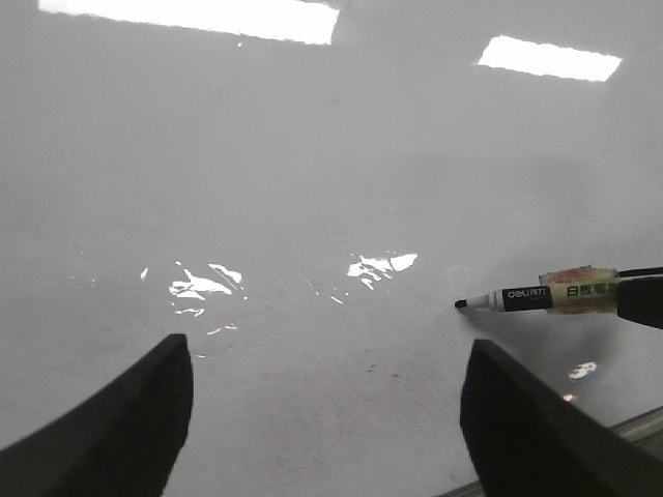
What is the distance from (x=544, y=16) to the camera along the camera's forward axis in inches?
15.25

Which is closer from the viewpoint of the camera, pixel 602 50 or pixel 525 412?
pixel 525 412

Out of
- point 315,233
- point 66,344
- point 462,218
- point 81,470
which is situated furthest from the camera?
point 462,218

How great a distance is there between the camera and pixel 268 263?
10.64 inches

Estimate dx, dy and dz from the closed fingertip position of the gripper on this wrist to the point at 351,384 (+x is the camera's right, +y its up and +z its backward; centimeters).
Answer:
(1.2, -5.7, -17.7)

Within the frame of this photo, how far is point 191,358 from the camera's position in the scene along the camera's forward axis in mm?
106

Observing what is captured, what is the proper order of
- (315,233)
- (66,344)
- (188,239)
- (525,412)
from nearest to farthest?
(525,412), (66,344), (188,239), (315,233)

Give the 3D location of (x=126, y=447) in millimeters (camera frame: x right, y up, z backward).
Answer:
(-31, -33, -78)

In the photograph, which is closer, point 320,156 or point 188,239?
point 188,239

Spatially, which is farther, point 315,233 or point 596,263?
point 596,263

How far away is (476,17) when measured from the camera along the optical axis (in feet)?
1.154

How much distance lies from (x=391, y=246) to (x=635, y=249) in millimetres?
258

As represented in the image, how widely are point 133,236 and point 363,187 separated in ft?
0.429

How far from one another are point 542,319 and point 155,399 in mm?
347

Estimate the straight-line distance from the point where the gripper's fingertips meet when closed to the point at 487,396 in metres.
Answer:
0.034

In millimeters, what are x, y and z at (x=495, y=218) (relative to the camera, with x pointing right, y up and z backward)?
(114, 6, -357)

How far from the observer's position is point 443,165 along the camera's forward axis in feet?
1.099

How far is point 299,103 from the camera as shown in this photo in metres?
0.283

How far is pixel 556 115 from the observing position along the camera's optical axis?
392mm

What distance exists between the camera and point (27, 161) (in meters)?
0.217

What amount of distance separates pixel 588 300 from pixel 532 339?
0.270 feet

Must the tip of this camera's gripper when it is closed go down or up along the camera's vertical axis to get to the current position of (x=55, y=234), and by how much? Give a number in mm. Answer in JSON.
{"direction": "up", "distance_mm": 30}

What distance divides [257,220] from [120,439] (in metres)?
0.196

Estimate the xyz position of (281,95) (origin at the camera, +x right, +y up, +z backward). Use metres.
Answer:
(-0.028, 0.072, -0.277)

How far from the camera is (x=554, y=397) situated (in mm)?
88

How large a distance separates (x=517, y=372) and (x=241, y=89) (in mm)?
212

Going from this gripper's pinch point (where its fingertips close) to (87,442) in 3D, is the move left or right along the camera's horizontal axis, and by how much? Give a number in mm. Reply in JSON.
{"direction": "left", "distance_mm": 33}
